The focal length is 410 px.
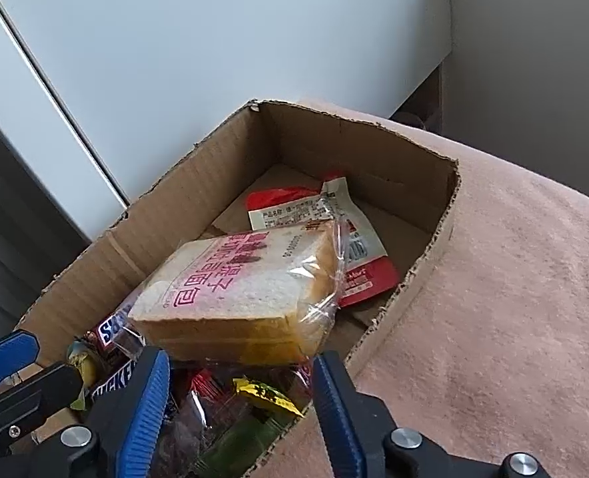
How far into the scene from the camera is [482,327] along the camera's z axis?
226mm

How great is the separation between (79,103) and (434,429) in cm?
28.5

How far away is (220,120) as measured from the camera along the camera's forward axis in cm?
33.2

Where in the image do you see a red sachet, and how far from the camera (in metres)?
(356, 234), 0.258 metres

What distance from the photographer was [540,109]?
0.596 metres

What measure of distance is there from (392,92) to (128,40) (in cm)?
41.7

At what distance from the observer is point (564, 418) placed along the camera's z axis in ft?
0.597

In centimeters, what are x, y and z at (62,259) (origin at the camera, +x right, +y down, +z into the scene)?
(-25.2, 2.1, 40.1)

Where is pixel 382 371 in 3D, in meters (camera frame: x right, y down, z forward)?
(0.051, 0.074, 0.223)

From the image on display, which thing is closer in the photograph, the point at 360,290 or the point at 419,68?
the point at 360,290

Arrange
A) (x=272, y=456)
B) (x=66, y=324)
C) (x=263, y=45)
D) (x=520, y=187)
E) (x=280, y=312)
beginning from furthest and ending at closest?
1. (x=263, y=45)
2. (x=520, y=187)
3. (x=66, y=324)
4. (x=280, y=312)
5. (x=272, y=456)

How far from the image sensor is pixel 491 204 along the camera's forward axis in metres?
0.277

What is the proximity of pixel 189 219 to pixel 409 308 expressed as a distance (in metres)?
0.163

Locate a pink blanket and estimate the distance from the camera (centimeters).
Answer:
(566, 353), 20.3 centimeters

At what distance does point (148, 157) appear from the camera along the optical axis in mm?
288

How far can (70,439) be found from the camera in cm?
6.7

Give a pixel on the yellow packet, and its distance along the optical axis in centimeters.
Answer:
(265, 393), 17.7 centimeters

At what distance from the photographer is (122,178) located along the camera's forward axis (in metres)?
0.276

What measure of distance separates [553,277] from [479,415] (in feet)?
0.345

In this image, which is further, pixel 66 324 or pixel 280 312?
pixel 66 324
